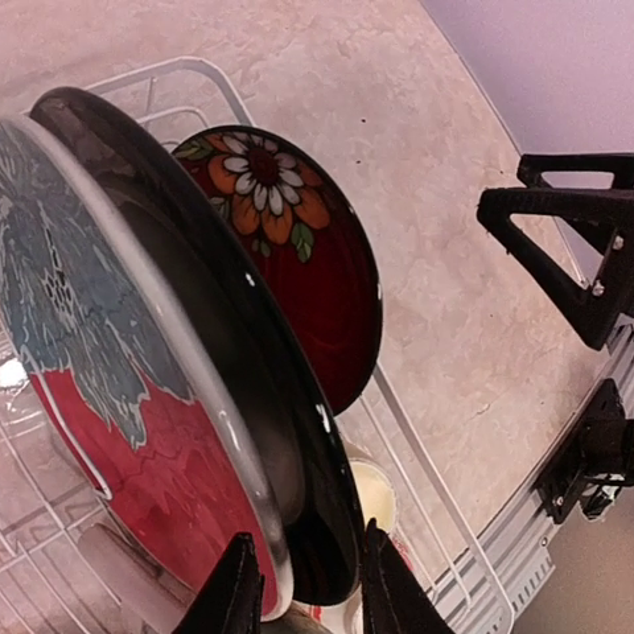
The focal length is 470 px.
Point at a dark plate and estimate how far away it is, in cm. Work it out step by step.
Position in the image: (285, 210)
Edges: (228, 126), (375, 361)
Size in the image = √((375 - 228)² + (361 - 126)²) = 277 px
Real size ≈ 12.4 cm
Depth = focal length · real size / size in the image = 470 · 12.4 / 277 = 21.0 cm
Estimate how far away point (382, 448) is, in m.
0.356
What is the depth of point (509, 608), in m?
0.387
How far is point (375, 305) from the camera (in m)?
0.189
